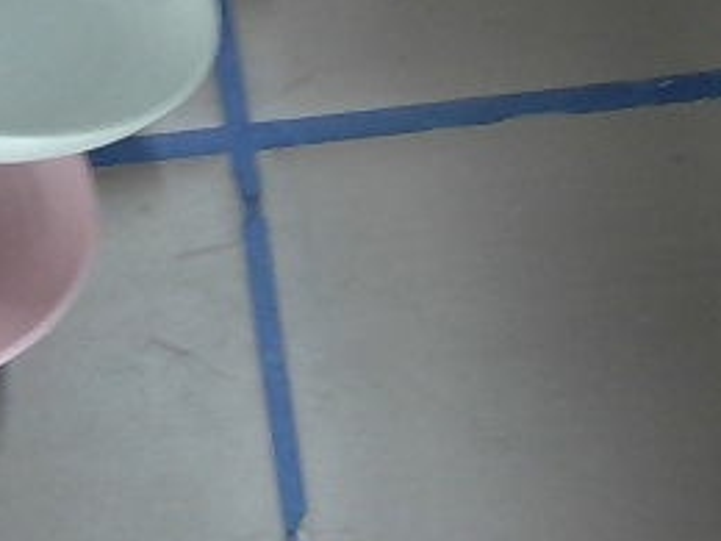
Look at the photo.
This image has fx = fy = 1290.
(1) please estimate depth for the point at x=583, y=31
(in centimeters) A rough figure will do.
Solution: ~46 cm
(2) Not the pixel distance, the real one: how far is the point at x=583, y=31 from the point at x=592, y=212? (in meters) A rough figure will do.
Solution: ~0.07 m
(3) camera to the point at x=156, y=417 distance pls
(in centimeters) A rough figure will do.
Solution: ~49 cm
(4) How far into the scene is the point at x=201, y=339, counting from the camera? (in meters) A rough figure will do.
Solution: ~0.48 m
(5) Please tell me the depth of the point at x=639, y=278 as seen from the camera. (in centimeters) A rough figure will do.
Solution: ~48 cm
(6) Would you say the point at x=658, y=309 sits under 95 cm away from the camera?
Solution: yes
